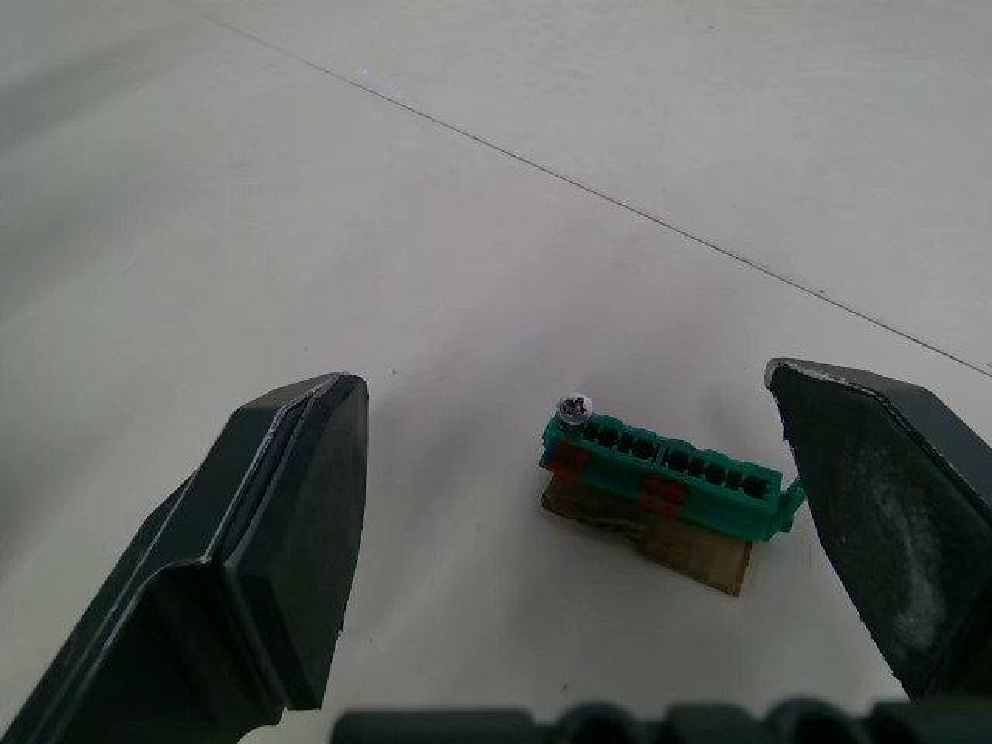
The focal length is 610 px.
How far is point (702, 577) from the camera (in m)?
0.111
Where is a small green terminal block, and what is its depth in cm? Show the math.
Location: (679, 481)
Edges: (544, 436), (792, 516)
Size in the image = sqrt((792 - 544)^2 + (516 - 436)^2) = 261 px
True size ≈ 4.7 cm
Distance from the camera = focal length * true size / size in the image = 610 * 4.7 / 261 = 11.0 cm
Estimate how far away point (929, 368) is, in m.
0.146
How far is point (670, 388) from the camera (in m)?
0.142
